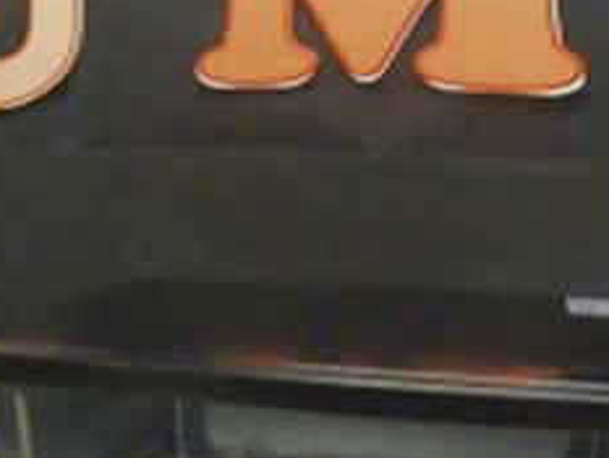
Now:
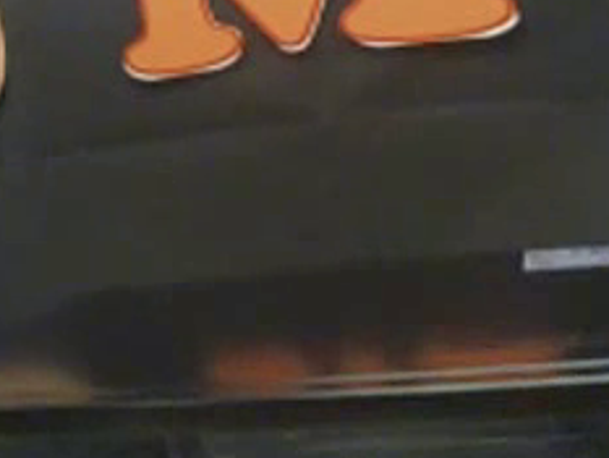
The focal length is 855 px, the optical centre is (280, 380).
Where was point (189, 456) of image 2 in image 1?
[195, 450]
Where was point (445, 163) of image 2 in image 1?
[483, 212]
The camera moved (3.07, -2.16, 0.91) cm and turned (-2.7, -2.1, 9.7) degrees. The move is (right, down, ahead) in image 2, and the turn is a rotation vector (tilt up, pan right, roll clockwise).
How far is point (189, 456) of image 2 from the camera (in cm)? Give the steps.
Match in image 1: (195, 450)
Lens distortion: too large to triangulate
Estimated depth: about 47.2 cm
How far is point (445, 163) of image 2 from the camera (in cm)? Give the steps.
Match in image 1: (483, 212)
Lens distortion: too large to triangulate
Estimated depth: about 71.7 cm
